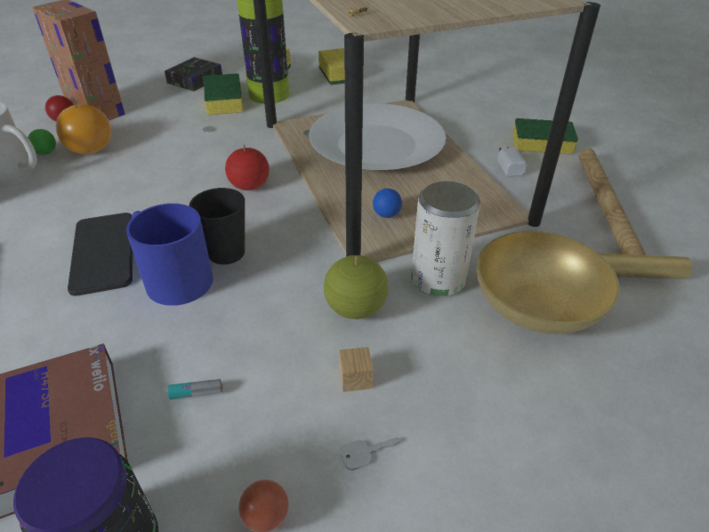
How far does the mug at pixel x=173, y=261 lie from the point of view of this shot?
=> 61.1 cm.
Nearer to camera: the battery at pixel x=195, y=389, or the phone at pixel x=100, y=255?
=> The battery.
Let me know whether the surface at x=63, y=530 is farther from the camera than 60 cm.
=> Nope.
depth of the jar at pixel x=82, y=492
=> 37.5 cm.
